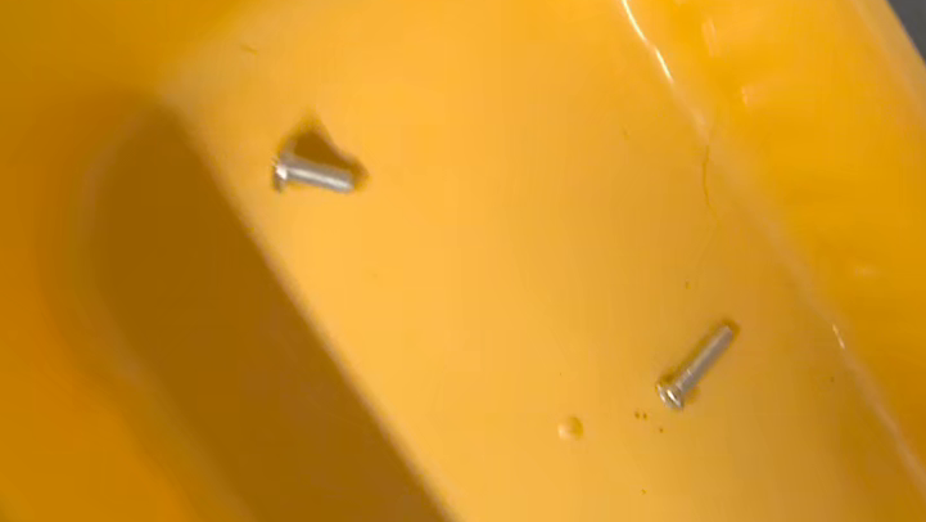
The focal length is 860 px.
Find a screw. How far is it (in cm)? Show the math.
Position in the image: (681, 379)
Edges: (665, 403), (725, 322)
Apparent span = √((725 - 665)² + (403 - 322)²) = 101 px
Real span ≈ 2.3 cm
Depth = focal length · real span / apparent span = 860 · 2.3 / 101 = 19.6 cm
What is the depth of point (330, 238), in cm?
19.0
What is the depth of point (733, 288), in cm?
21.3
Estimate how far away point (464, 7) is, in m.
0.198
